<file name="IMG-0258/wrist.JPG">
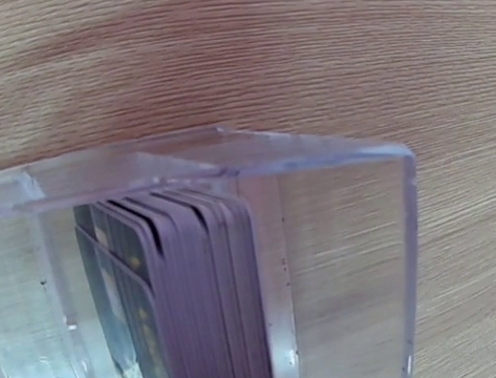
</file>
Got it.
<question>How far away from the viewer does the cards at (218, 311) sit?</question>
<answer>71 millimeters</answer>
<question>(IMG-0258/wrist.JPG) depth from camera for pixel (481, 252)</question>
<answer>163 millimeters</answer>
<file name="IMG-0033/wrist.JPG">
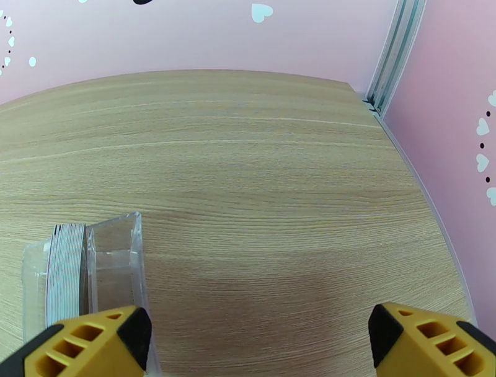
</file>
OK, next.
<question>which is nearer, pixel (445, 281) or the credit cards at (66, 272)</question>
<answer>the credit cards at (66, 272)</answer>
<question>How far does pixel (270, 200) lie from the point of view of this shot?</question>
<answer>230 millimeters</answer>
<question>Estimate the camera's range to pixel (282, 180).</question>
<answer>249 millimeters</answer>
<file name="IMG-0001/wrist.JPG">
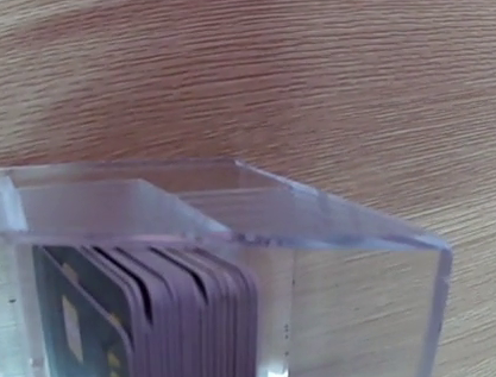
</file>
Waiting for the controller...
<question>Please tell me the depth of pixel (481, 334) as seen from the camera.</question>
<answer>154 millimeters</answer>
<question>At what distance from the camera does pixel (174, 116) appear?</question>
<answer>124 millimeters</answer>
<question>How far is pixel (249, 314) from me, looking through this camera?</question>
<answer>67 millimeters</answer>
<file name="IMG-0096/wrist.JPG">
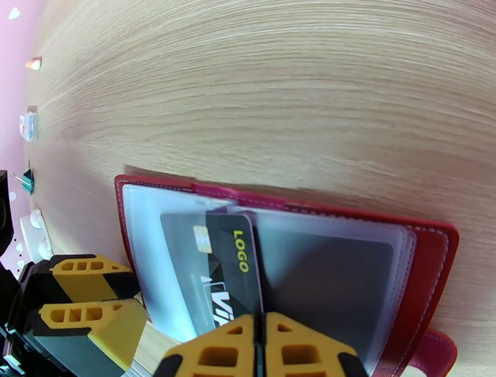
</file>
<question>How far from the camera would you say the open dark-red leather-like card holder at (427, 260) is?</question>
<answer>62 millimeters</answer>
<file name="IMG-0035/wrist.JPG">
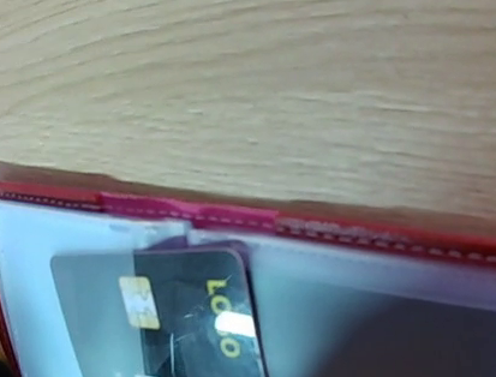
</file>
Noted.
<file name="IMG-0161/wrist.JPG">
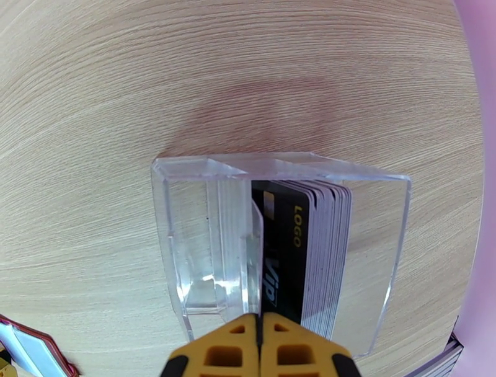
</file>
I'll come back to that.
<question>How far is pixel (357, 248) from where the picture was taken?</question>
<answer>172 millimeters</answer>
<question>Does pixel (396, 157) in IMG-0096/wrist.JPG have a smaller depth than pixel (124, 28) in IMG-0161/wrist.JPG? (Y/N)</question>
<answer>Y</answer>
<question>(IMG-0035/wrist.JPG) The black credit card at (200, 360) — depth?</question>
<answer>96 millimeters</answer>
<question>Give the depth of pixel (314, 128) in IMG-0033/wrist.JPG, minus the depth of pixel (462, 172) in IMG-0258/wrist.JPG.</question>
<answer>160 millimeters</answer>
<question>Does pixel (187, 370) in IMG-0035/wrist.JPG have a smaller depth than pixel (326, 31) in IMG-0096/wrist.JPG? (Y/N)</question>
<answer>N</answer>
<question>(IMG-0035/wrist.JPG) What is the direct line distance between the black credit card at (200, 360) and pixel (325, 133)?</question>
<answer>50 millimeters</answer>
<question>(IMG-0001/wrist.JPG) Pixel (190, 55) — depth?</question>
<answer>121 millimeters</answer>
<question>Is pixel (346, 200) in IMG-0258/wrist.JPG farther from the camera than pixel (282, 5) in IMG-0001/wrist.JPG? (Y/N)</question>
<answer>Y</answer>
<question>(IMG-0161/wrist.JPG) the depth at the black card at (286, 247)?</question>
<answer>93 millimeters</answer>
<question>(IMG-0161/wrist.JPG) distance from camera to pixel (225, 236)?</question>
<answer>142 millimeters</answer>
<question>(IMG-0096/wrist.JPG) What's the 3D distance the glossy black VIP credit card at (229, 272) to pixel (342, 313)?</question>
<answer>45 millimeters</answer>
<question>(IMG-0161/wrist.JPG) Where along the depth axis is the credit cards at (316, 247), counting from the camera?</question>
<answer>86 millimeters</answer>
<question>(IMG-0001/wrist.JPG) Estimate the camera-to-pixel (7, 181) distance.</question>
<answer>114 millimeters</answer>
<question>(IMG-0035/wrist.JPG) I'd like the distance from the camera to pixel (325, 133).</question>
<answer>82 millimeters</answer>
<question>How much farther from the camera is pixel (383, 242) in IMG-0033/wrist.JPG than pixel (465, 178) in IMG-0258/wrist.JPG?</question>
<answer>62 millimeters</answer>
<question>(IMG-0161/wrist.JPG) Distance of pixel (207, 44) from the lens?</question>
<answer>127 millimeters</answer>
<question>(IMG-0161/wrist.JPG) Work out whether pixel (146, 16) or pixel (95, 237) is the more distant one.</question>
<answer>pixel (95, 237)</answer>
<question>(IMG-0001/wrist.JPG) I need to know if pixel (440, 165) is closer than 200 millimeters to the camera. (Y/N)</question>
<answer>Y</answer>
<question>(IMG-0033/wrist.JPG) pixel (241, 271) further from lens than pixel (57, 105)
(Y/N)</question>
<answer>N</answer>
